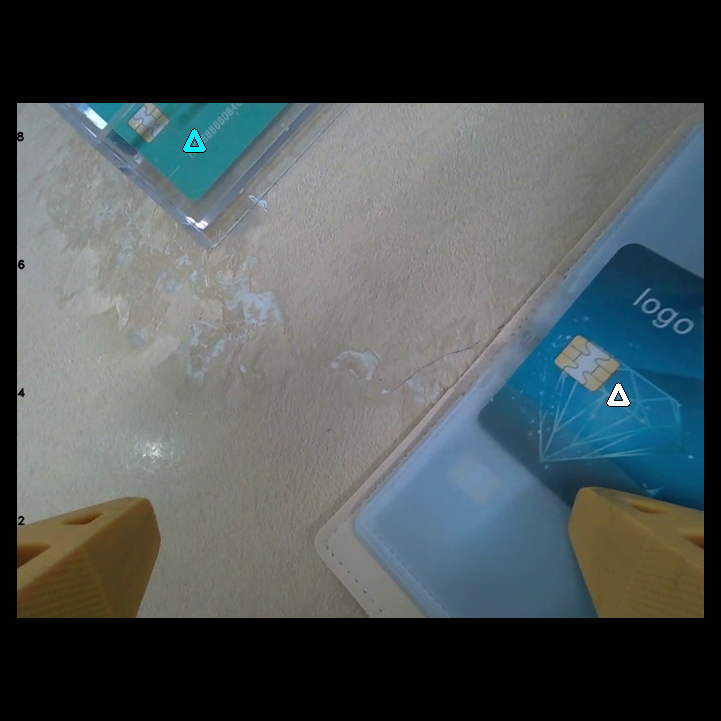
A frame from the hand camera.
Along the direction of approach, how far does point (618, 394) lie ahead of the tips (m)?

0.012 metres.

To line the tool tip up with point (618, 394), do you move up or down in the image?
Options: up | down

up

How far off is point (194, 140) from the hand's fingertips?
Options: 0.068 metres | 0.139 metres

0.139 metres

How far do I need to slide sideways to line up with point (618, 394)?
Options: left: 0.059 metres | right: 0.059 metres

right: 0.059 metres

